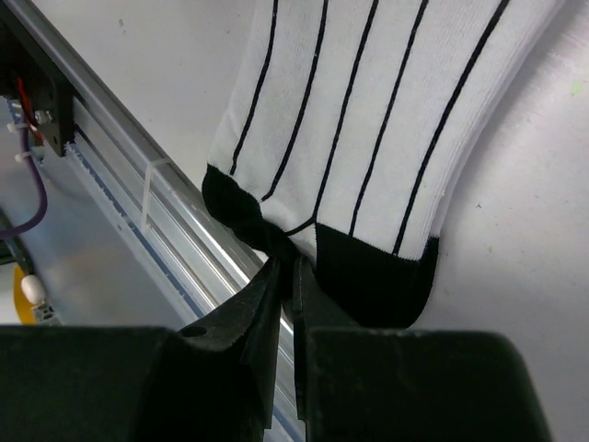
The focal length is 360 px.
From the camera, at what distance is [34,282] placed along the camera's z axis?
1.894ft

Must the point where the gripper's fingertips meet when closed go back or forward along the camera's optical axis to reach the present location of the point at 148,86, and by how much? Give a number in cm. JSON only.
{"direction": "forward", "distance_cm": 4.3}

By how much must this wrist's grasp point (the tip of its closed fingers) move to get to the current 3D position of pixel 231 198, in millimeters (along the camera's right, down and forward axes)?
(-27, -28, 14)

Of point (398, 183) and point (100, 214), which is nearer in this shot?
point (398, 183)

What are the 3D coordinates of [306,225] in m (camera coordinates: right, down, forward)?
(0.002, 0.002, 0.139)

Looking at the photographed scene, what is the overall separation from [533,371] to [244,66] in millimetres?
141

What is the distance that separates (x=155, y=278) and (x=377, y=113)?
0.212m

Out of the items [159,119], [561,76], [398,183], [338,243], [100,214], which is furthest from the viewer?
[100,214]

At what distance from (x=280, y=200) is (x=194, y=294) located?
0.393 feet

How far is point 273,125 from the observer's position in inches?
5.40

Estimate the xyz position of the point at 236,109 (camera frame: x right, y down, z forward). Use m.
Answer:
(-0.027, -0.045, 0.147)

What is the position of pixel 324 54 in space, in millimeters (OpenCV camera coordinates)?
(7, -53, 116)

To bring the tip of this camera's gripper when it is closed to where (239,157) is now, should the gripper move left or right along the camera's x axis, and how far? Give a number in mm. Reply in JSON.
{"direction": "left", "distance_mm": 21}

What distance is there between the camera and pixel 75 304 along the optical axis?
478 millimetres

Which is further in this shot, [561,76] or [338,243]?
[338,243]

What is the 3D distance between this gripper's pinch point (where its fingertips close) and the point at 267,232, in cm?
1.6

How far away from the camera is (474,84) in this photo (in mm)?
89

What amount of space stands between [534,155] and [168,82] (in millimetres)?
162

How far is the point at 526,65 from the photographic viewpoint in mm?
83

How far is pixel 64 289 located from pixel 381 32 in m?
0.553

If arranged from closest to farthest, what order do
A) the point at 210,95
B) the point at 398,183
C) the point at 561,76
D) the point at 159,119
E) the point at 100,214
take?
1. the point at 561,76
2. the point at 398,183
3. the point at 210,95
4. the point at 159,119
5. the point at 100,214

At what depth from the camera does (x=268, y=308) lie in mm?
90

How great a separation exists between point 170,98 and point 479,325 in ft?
0.557

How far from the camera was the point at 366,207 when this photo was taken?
4.75 inches

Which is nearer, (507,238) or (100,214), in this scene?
(507,238)

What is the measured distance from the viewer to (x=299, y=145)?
5.21 inches

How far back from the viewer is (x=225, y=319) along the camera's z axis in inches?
3.21
